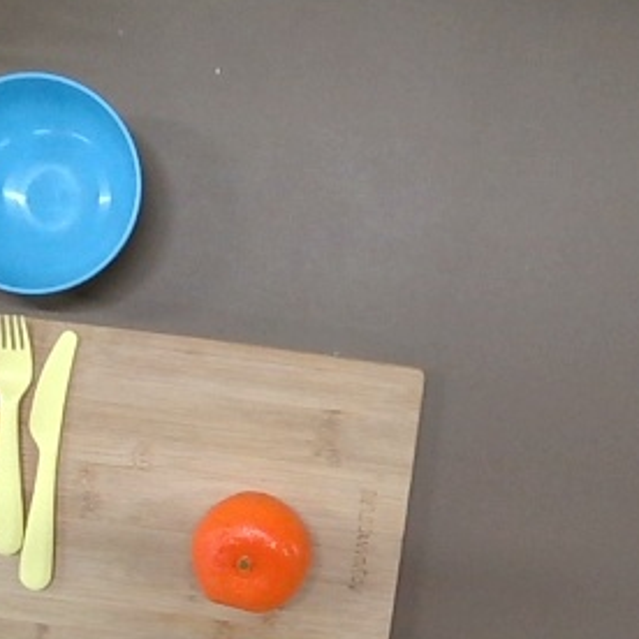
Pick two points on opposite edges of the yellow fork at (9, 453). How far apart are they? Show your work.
Actual size ≈ 16.0 cm
Opposite edges: (7, 554), (14, 316)
Size in pixels = √((14 − 7)² + (554 − 316)²) = 238 px
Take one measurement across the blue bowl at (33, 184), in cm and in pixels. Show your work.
Actual size ≈ 13.7 cm
Opposite edges: (32, 72), (32, 292)
Size in pixels = 292 − 72 = 220 px
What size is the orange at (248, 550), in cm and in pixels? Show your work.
Actual size ≈ 7.3 cm
Opposite edges: (194, 532), (306, 569)
Size in pixels = √((306 − 194)² + (569 − 532)²) = 118 px
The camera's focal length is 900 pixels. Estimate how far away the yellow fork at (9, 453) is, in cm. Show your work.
Distance = focal length × actual size / size in pixels = 900 × 16.0 / 238 = 60.5 cm
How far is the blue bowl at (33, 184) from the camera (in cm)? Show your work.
Distance = focal length × actual size / size in pixels = 900 × 13.7 / 220 = 56.0 cm
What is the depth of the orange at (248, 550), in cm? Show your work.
Distance = focal length × actual size / size in pixels = 900 × 7.3 / 118 = 55.7 cm
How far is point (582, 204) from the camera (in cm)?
60.3
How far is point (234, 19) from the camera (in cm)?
60.2
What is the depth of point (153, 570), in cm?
60.5
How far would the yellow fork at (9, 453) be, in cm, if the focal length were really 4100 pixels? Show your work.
Distance = focal length × actual size / size in pixels = 4100 × 16.0 / 238 = 275.6 cm
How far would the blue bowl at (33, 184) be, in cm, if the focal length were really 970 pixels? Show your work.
Distance = focal length × actual size / size in pixels = 970 × 13.7 / 220 = 60.4 cm
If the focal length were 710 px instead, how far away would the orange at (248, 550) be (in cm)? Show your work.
Distance = focal length × actual size / size in pixels = 710 × 7.3 / 118 = 43.9 cm
